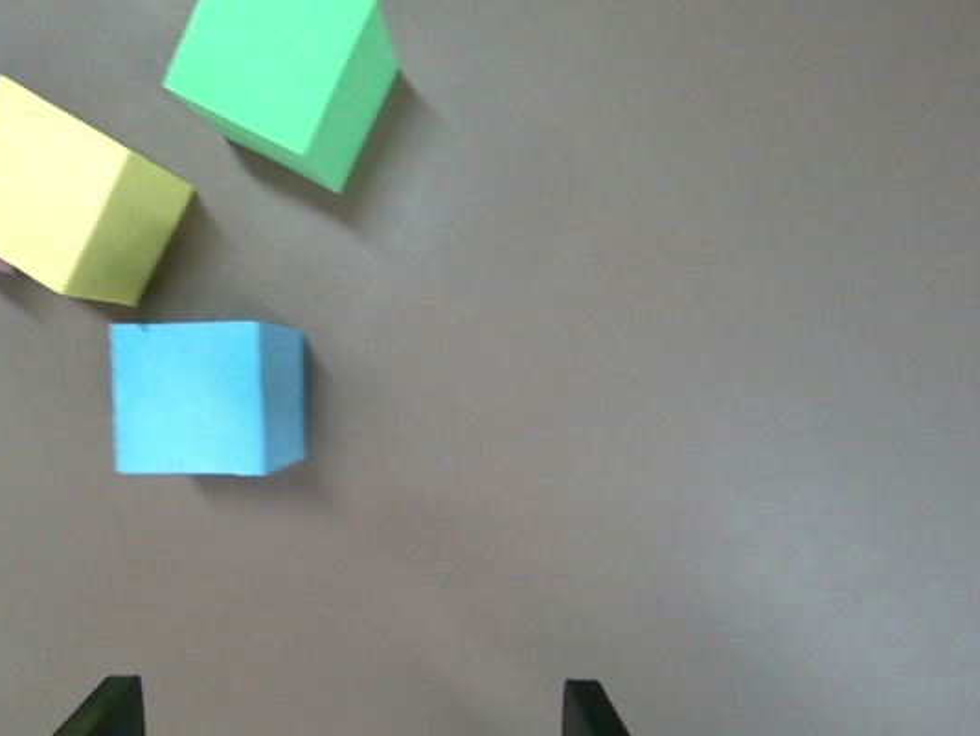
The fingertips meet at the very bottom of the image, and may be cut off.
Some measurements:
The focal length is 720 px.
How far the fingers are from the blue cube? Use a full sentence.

The distance from the fingertips to the blue cube is 15.0 cm.

